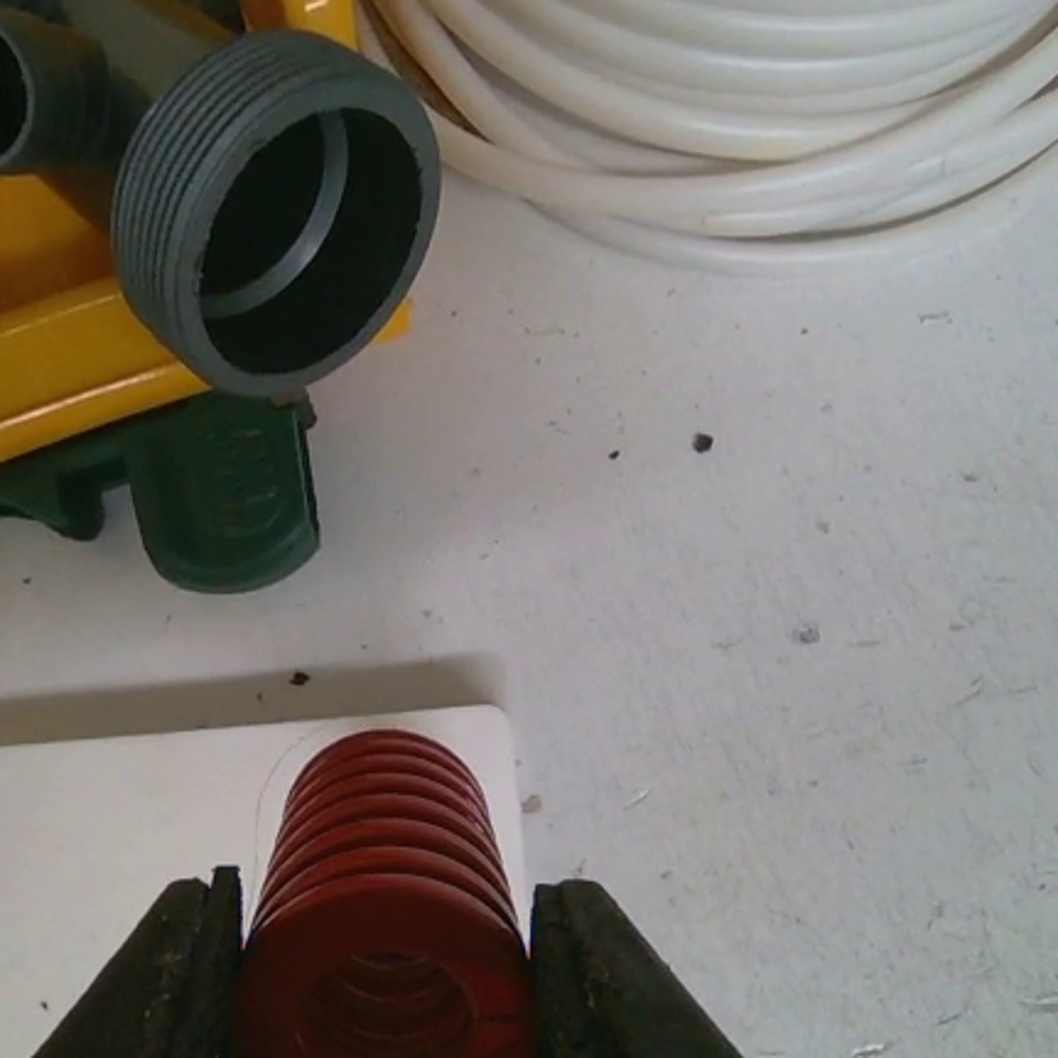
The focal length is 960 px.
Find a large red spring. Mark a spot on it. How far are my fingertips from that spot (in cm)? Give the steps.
Where the fingertips would meet: at (395, 937), depth ≈ 9.5 cm
Large red spring: at (386, 1037), depth ≈ 9.3 cm
Forward = object depth - fingertip depth = 9.3 - 9.5 = -0.2 cm
Right of the fingertips ≈ -0.1 cm
Down from the fingertips ≈ 0.9 cm
Total distance = √(forward² + right² + down²) = √((-0.2)² + (-0.1)² + 0.9²) = 0.9 cm
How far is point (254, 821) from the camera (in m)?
0.202
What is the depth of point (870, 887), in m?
0.199
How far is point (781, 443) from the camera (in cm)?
21.5
